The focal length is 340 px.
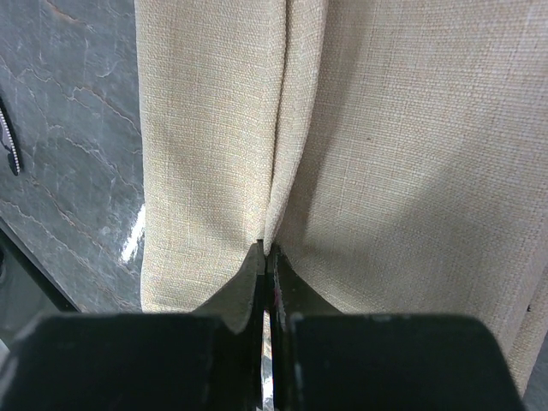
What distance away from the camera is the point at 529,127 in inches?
3.57

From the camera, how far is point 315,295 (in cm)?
9.0

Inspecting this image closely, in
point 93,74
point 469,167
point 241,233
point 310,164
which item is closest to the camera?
point 469,167

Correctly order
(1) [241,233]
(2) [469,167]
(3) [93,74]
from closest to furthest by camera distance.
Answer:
(2) [469,167] → (1) [241,233] → (3) [93,74]

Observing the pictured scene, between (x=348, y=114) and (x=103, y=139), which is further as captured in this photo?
(x=103, y=139)

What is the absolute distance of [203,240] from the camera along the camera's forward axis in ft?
0.505

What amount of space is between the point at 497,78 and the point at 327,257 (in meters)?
0.081

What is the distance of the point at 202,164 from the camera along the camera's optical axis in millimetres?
143

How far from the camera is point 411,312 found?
0.122 metres

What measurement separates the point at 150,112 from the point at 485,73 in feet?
0.396

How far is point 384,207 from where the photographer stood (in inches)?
4.62

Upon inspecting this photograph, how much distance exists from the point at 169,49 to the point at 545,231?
140 millimetres

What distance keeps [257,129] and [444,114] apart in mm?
65

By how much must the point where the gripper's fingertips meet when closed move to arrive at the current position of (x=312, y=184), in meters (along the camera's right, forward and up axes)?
(0.017, -0.020, 0.029)

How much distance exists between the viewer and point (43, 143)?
218 millimetres

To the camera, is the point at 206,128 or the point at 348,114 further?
the point at 206,128

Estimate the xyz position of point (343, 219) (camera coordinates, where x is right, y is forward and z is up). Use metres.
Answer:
(0.027, 0.126, -0.005)

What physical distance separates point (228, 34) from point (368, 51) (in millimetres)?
52

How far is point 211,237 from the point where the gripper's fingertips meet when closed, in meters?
0.027

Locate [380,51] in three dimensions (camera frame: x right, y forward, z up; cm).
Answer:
(3.4, 10.5, 4.9)

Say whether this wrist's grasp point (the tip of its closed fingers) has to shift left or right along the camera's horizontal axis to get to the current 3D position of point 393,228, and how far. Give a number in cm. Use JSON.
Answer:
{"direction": "right", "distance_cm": 4.4}

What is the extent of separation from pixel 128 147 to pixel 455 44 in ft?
0.520

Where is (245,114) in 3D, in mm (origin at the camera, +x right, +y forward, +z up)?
(-11, 131, 36)

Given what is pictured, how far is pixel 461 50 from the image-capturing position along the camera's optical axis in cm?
9.5

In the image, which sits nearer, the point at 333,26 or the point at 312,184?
the point at 333,26

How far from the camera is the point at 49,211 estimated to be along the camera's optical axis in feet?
0.778

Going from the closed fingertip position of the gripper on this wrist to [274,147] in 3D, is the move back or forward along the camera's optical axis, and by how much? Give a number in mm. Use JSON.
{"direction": "back", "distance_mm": 19}
